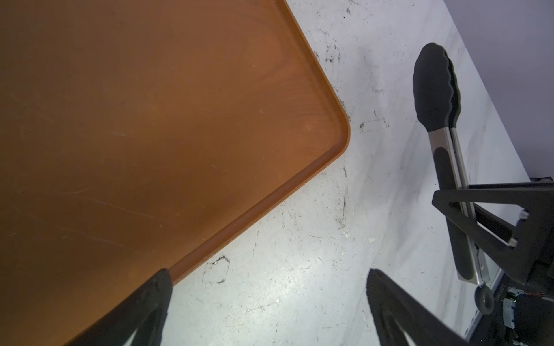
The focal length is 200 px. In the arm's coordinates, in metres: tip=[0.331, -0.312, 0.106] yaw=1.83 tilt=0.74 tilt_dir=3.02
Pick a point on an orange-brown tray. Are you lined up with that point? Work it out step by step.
Orange-brown tray: at (150, 119)
Spot straight below the gripper: (238, 252)
Gap right in the picture ≈ -0.078 m
Gap up in the picture ≈ 0.101 m
Picture right, in the arm's axes = (cos(yaw), sin(yaw)) = (cos(1.83), sin(1.83)) = (-0.256, 0.967)
Picture up, in the arm's axes = (-sin(yaw), cos(yaw)) = (-0.967, -0.256)
Move = gap right × picture right + gap up × picture up = -0.078 × (-0.256, 0.967) + 0.101 × (-0.967, -0.256) = (-0.078, -0.101) m
Goal = tip + move = (0.331, -0.312) + (-0.078, -0.101) = (0.253, -0.413) m
Distance to move = √((-0.078)² + (-0.101)²) = 0.128 m
Lined up (within 0.02 m)? 0.128 ≥ 0.02, so no
